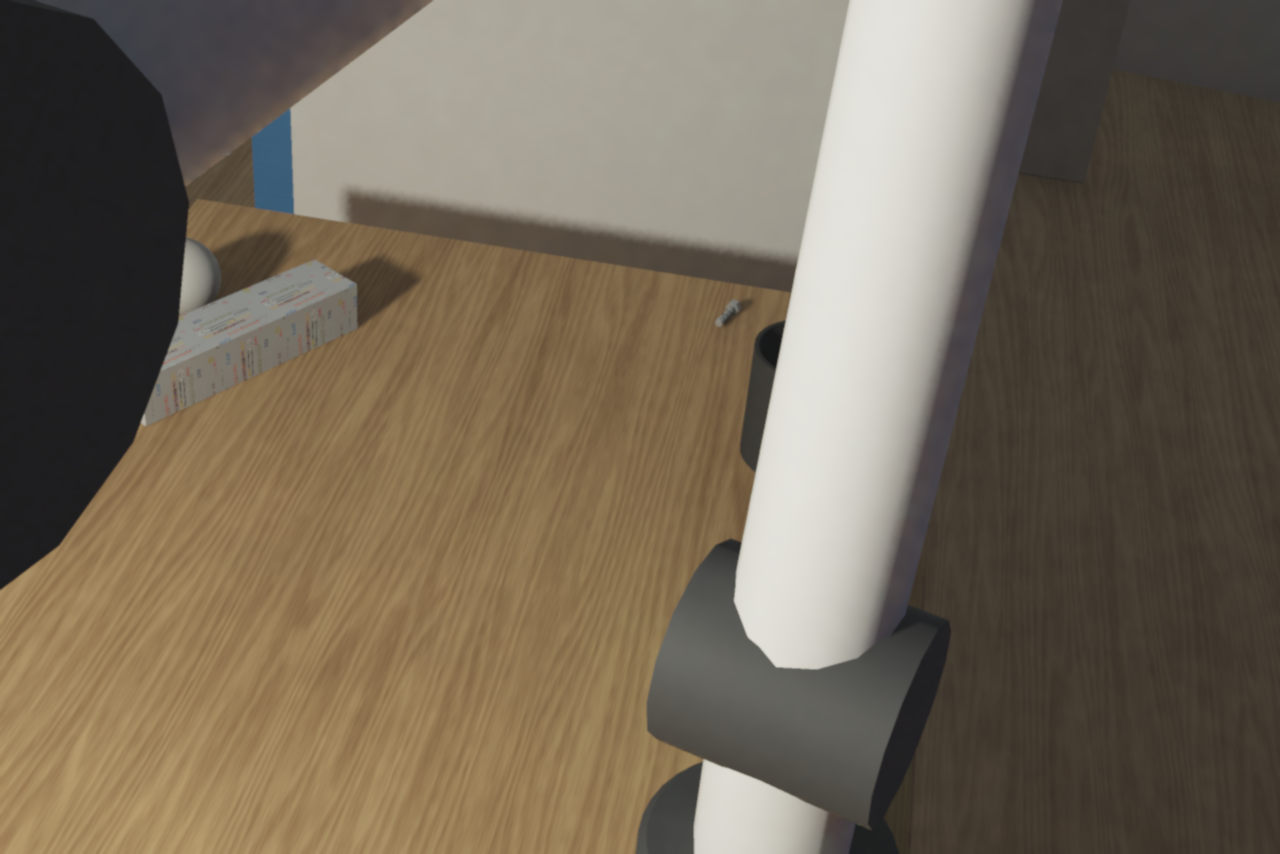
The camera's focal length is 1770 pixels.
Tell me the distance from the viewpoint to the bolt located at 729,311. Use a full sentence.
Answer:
From the lens, the bolt located at 729,311 is about 1.325 m away.
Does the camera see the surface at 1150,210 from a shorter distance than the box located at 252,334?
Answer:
no
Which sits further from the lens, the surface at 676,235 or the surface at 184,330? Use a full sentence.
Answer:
Comparing the surface at 184,330 with the surface at 676,235, the object at greater depth is the surface at 676,235.
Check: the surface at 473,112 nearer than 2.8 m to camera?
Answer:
yes
